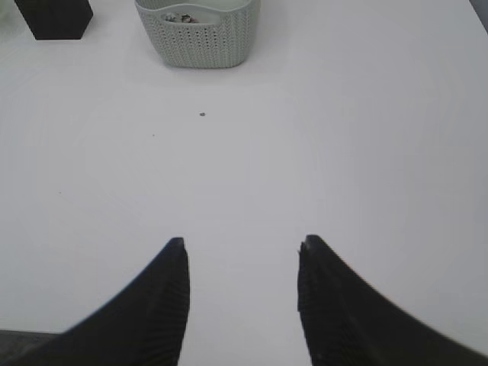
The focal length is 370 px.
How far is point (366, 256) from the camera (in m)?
0.340
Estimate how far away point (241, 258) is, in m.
0.346
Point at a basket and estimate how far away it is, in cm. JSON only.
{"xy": [200, 31], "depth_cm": 45.4}
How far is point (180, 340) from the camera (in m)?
0.105
